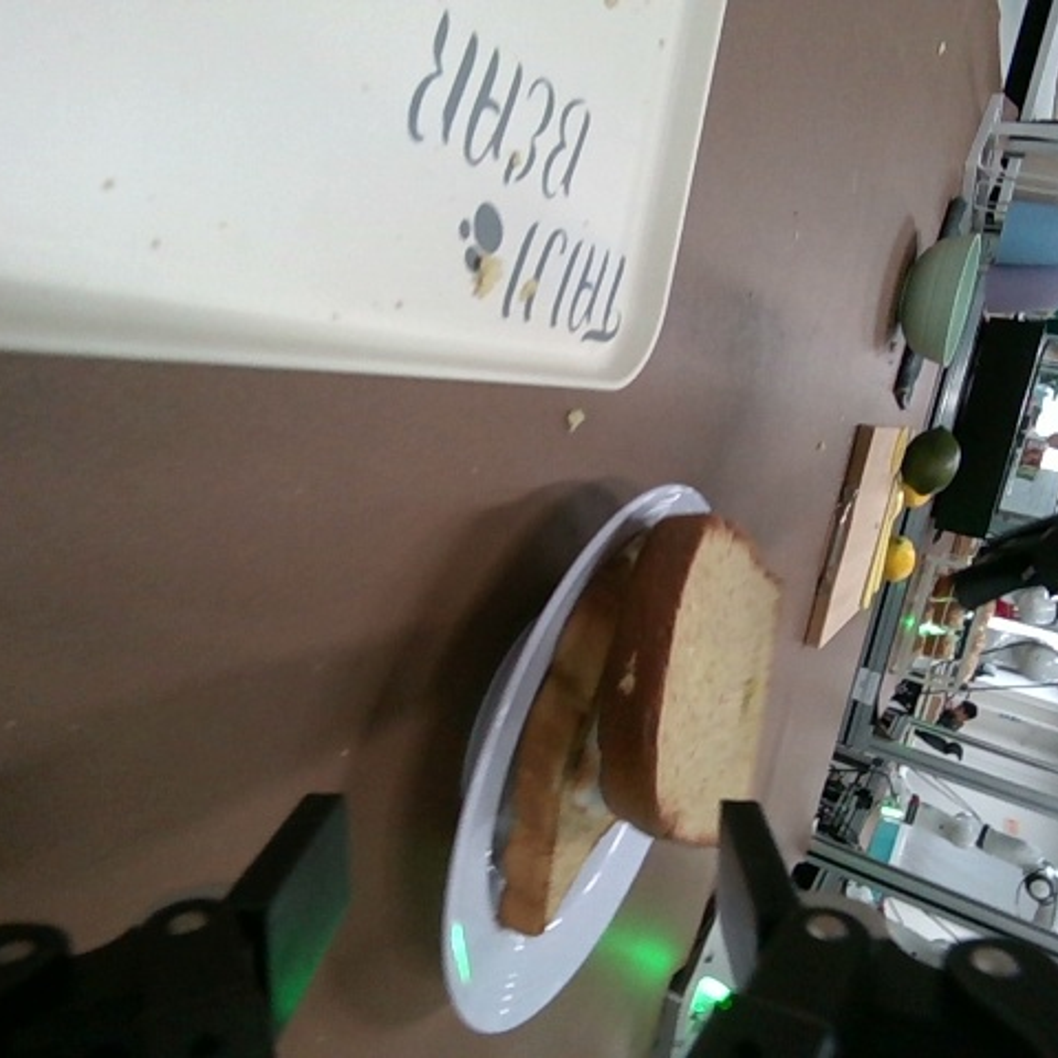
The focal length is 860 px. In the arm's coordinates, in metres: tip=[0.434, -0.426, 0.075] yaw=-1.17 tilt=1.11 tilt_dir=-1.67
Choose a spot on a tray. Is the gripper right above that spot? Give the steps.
Tray: at (382, 188)
Spot straight below the gripper: (231, 719)
Error right in the picture: about 0.070 m
Error up in the picture: about 0.107 m
Picture right, in the arm's axes = (cos(yaw), sin(yaw)) = (cos(-1.17), sin(-1.17)) = (0.390, -0.921)
Picture up, in the arm's axes = (-sin(yaw), cos(yaw)) = (0.921, 0.390)
Move = error right * picture right + error up * picture up = 0.070 * (0.390, -0.921) + 0.107 * (0.921, 0.390) = (0.126, -0.023) m
Goal = tip + move = (0.434, -0.426) + (0.126, -0.023) = (0.560, -0.449) m
Distance to move = sqrt(0.126^2 + (-0.023)^2) = 0.128 m
Lined up (within 0.02 m)? 0.128 >= 0.02, so no
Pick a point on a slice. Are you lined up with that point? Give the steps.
Slice: at (684, 682)
Spot straight below the gripper: (231, 719)
Error right in the picture: about 0.107 m
Error up in the picture: about -0.041 m (measured in the arm's xy plane; from this camera angle, the point appears above the landing spot)
Picture right, in the arm's axes = (cos(yaw), sin(yaw)) = (cos(-1.17), sin(-1.17)) = (0.390, -0.921)
Picture up, in the arm's axes = (-sin(yaw), cos(yaw)) = (0.921, 0.390)
Move = error right * picture right + error up * picture up = 0.107 * (0.390, -0.921) + (-0.041) * (0.921, 0.390) = (0.004, -0.115) m
Goal = tip + move = (0.434, -0.426) + (0.004, -0.115) = (0.438, -0.541) m
Distance to move = sqrt(0.004^2 + (-0.115)^2) = 0.115 m
Lined up (within 0.02 m)? 0.115 >= 0.02, so no
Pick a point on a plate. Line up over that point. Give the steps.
Plate: at (503, 975)
Spot straight below the gripper: (231, 719)
Error right in the picture: about 0.055 m
Error up in the picture: about -0.157 m
Picture right, in the arm's axes = (cos(yaw), sin(yaw)) = (cos(-1.17), sin(-1.17)) = (0.390, -0.921)
Picture up, in the arm's axes = (-sin(yaw), cos(yaw)) = (0.921, 0.390)
Move = error right * picture right + error up * picture up = 0.055 * (0.390, -0.921) + (-0.157) * (0.921, 0.390) = (-0.123, -0.112) m
Goal = tip + move = (0.434, -0.426) + (-0.123, -0.112) = (0.311, -0.538) m
Distance to move = sqrt((-0.123)^2 + (-0.112)^2) = 0.166 m
Lined up to begin with (within 0.02 m)? 0.166 >= 0.02, so no
